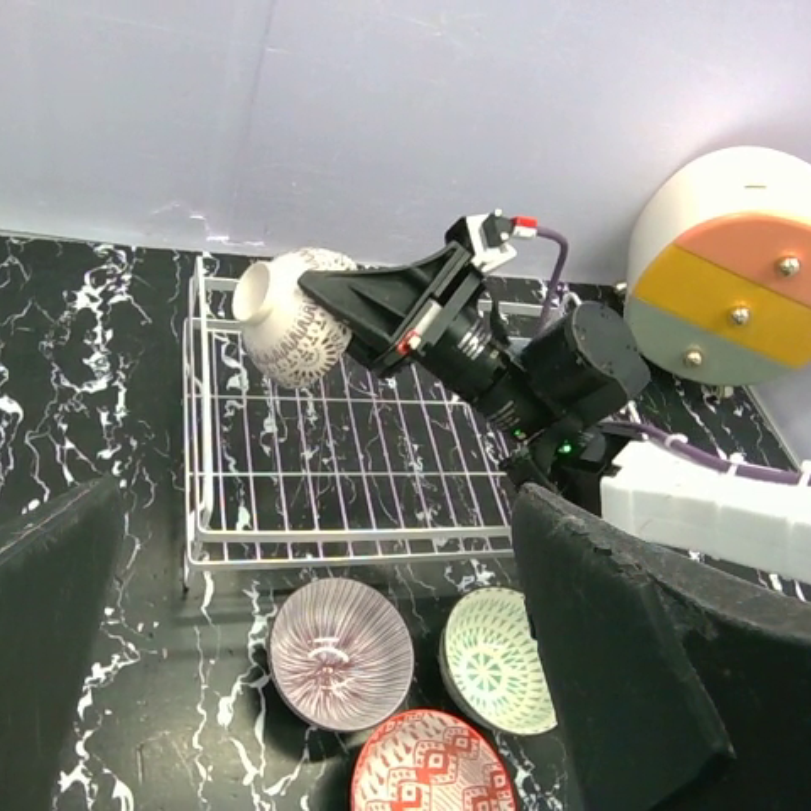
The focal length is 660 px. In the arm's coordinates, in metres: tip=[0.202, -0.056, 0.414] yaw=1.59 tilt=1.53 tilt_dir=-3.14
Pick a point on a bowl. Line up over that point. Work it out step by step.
Bowl: at (340, 646)
Spot straight below the gripper: (164, 778)
Gap right in the picture ≈ 0.124 m
Gap up in the picture ≈ 0.100 m
Picture right, in the arm's axes = (cos(yaw), sin(yaw)) = (cos(1.59), sin(1.59)) = (-0.019, 1.000)
Picture up, in the arm's axes = (-sin(yaw), cos(yaw)) = (-1.000, -0.019)
Move = gap right * picture right + gap up * picture up = 0.124 * (-0.019, 1.000) + 0.100 * (-1.000, -0.019) = (-0.102, 0.122) m
Target = tip + move = (0.202, -0.056) + (-0.102, 0.122) = (0.100, 0.066) m
Distance to move = sqrt((-0.102)^2 + 0.122^2) = 0.159 m
Lined up already (within 0.02 m)? 0.159 >= 0.02, so no
